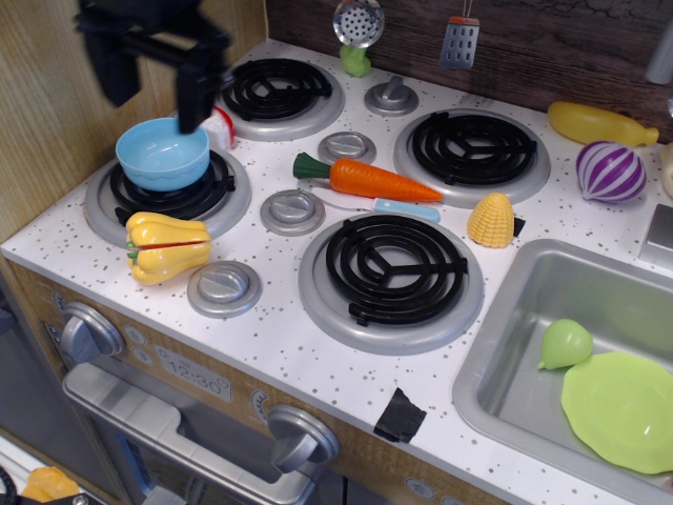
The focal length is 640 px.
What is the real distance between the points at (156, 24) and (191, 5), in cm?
3.1
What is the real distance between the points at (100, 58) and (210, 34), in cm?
7.6
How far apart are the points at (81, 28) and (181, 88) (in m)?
0.068
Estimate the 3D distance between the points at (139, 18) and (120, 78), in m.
0.062
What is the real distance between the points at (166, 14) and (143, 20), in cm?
1.3
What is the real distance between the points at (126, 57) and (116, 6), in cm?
4.7
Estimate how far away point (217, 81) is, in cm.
36.4
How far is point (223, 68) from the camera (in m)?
0.362
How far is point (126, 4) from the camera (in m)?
0.347
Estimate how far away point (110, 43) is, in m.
0.379
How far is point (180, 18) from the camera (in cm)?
35.7
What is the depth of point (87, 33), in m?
0.368
